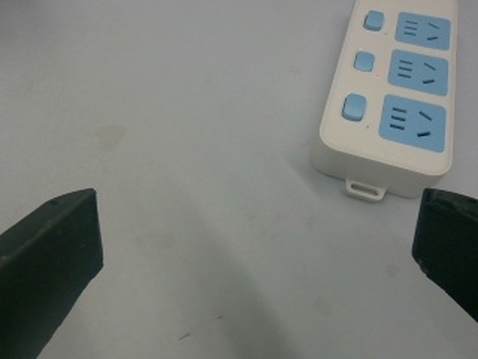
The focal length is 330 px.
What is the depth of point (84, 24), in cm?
28.3
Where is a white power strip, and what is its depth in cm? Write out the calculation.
Pixel: (383, 145)
Edges: (329, 98), (453, 102)
Size in the image = √((453 − 329)² + (102 − 98)²) = 124 px
Real size ≈ 7.1 cm
Distance from the camera = focal length × real size ÷ size in the image = 330 × 7.1 ÷ 124 = 18.9 cm
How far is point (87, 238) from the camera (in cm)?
8.3
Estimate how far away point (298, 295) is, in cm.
16.5
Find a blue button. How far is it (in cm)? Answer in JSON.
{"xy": [354, 105], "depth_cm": 18.6}
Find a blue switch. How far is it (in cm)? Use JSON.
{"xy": [363, 62], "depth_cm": 20.6}
